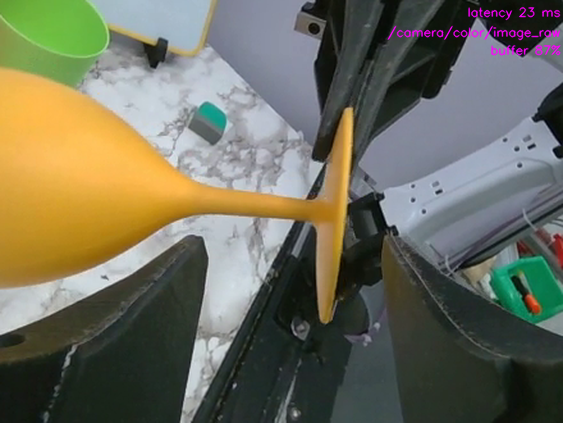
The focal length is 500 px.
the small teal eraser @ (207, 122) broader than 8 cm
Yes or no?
No.
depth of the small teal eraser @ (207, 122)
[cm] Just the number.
66.0
